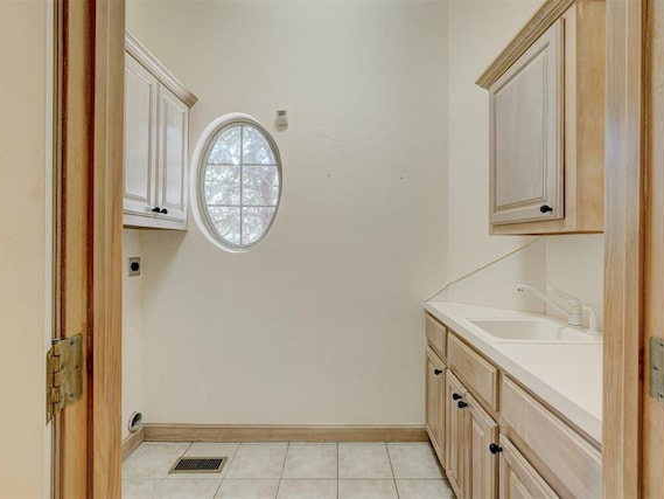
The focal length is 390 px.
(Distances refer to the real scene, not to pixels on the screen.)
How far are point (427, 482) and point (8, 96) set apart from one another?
2.36 metres

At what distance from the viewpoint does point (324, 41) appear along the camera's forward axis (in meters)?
2.62

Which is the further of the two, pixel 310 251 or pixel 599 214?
pixel 310 251

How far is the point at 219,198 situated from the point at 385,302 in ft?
4.55

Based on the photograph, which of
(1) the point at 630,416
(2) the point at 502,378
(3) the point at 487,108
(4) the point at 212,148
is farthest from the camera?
(4) the point at 212,148

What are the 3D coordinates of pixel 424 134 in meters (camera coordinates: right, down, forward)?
(0.62, -0.76, 2.59)

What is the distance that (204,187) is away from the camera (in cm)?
282

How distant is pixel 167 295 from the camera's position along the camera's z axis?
2617 millimetres

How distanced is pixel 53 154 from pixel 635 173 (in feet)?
2.63

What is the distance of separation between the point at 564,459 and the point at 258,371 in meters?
1.99

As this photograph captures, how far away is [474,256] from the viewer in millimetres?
2454

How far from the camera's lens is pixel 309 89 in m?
2.61

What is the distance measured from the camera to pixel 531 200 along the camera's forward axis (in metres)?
1.63

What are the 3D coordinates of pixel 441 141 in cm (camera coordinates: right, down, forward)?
(73, -71, 259)

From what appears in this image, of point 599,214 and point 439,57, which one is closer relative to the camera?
point 599,214

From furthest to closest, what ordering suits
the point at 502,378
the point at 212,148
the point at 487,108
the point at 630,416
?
the point at 212,148
the point at 487,108
the point at 502,378
the point at 630,416

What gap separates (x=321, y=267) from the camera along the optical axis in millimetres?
2603

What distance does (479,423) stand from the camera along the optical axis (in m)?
1.53

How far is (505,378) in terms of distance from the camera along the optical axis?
4.27ft

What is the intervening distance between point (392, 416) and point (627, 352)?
223cm

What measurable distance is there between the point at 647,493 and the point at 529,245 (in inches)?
71.3

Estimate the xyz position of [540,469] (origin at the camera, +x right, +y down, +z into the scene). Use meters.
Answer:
(0.58, 0.61, 1.07)

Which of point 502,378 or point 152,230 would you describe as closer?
point 502,378
